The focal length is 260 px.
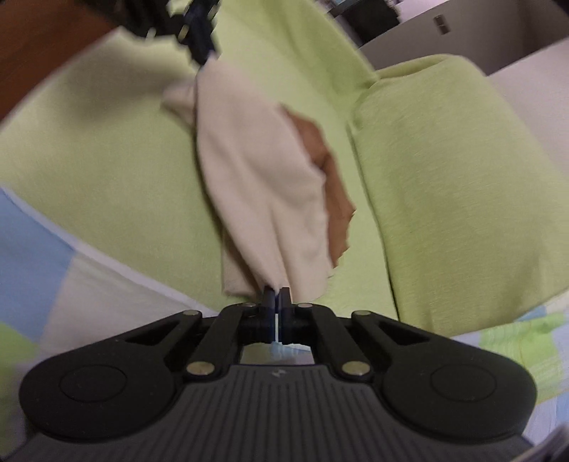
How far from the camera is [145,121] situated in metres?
0.191

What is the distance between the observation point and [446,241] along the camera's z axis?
364mm

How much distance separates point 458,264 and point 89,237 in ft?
1.442

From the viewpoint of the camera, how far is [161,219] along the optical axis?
17.8cm

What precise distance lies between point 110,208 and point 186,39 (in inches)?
6.19

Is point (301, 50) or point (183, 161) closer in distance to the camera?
point (183, 161)

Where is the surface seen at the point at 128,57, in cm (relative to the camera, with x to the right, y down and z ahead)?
(-15.8, -18.2, 18.9)

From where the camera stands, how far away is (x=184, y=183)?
206 mm

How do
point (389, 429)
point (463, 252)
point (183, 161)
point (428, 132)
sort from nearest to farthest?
point (389, 429) < point (183, 161) < point (463, 252) < point (428, 132)

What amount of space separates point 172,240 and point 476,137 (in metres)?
0.533

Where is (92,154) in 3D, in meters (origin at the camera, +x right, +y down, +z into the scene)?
(-0.134, -0.058, 0.144)

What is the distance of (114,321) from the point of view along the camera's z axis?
0.416ft

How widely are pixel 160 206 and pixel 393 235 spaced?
379 mm

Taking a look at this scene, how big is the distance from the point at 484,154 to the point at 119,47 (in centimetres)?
56.9

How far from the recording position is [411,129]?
1.598 ft

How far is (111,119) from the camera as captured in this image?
6.40 inches

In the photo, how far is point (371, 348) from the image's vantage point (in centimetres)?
7.3

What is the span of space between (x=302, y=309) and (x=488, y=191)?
42.3cm

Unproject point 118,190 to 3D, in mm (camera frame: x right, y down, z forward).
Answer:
(-113, -32, 156)

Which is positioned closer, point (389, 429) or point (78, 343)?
point (389, 429)

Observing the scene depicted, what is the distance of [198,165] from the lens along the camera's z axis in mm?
223

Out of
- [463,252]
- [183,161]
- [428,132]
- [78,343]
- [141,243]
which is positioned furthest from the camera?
[428,132]

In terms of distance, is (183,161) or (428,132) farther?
(428,132)
